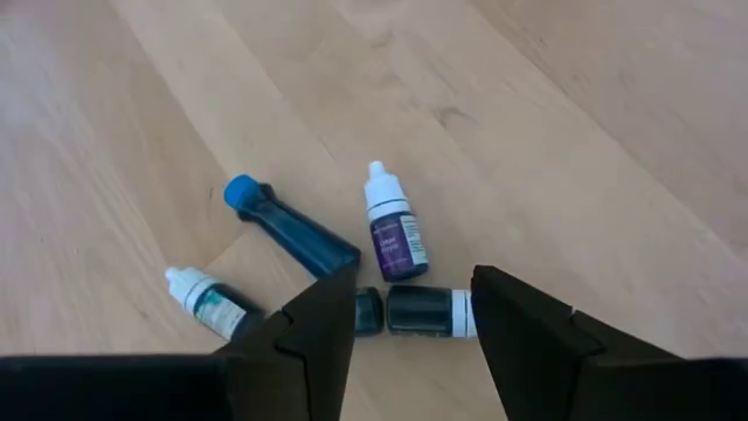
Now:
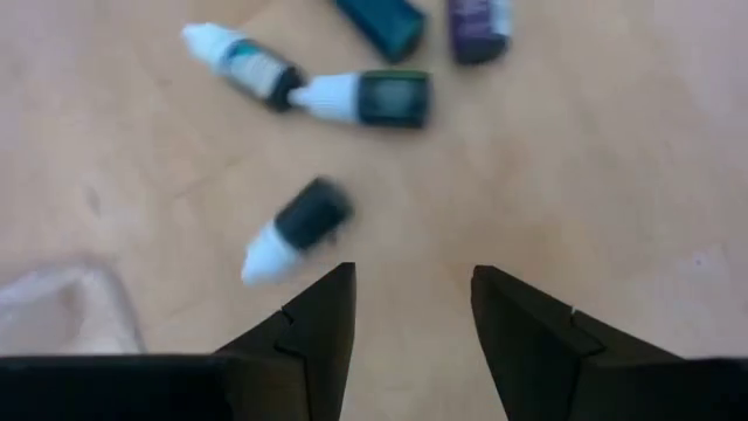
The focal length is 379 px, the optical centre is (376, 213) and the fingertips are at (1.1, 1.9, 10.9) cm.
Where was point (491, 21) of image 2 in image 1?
[410, 253]
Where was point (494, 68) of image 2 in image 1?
[422, 280]
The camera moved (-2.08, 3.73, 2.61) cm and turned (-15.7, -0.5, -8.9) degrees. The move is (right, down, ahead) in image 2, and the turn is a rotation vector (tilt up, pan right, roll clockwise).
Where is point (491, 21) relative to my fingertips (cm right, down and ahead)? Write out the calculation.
Match in image 1: (410, 253)
Lens distortion: small
With the camera's turn undone = (410, 253) rotated by (15.7, 0.5, 8.9) degrees = (415, 154)
Shift in y = 154 − 21 = 133 px
Pixels from centre = 154 − 213 = -59 px
Depth = (focal length × move down − pixels from centre × move ahead) / shift = (379 × 3.73 − (-59) × 2.61) / 133 = (1413.67 − (-153.99)) / 133 = 1567.66 / 133 = 11.8 cm
Right of the camera = (x − centre x) × depth / focal length = (491 − 376) × 11.8 / 379 = 3.6 cm
Down from the camera = (y − centre y) × depth / focal length = (21 − 213) × 11.8 / 379 = -6.0 cm
Offset = (right, down, depth) − fingertips = (3.6, -6.0, 11.8) − (1.1, 1.9, 10.9) = (2.5, -7.9, 0.9) cm
If I closed now, would that point be between the fingertips? no
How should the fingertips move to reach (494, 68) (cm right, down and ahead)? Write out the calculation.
Match in image 1: (422, 280)
Lens distortion: small
With the camera's turn undone = (422, 280) rotated by (15.7, 0.5, 8.9) degrees = (422, 182)
Shift in y = 182 − 68 = 114 px
Pixels from centre = 182 − 213 = -31 px
Depth = (focal length × move down − pixels from centre × move ahead) / shift = (379 × 3.73 − (-31) × 2.61) / 114 = (1413.67 − (-80.91)) / 114 = 1494.58 / 114 = 13.1 cm
Right of the camera = (x − centre x) × depth / focal length = (494 − 376) × 13.1 / 379 = 4.1 cm
Down from the camera = (y − centre y) × depth / focal length = (68 − 213) × 13.1 / 379 = -5.0 cm
Offset = (right, down, depth) − fingertips = (4.1, -5.0, 13.1) − (1.1, 1.9, 10.9) = (3.0, -6.9, 2.2) cm
If I closed now, would that point be between the fingertips? no
